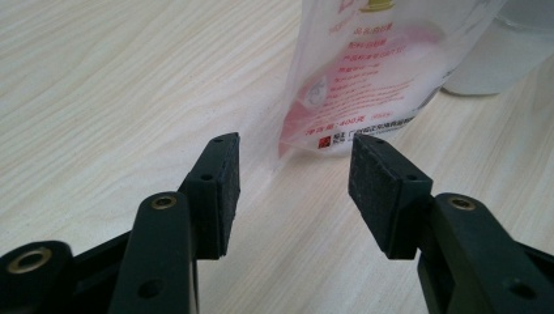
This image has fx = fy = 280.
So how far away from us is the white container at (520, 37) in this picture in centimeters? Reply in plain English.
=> The camera sees the white container at (520, 37) at a depth of 18.0 cm.
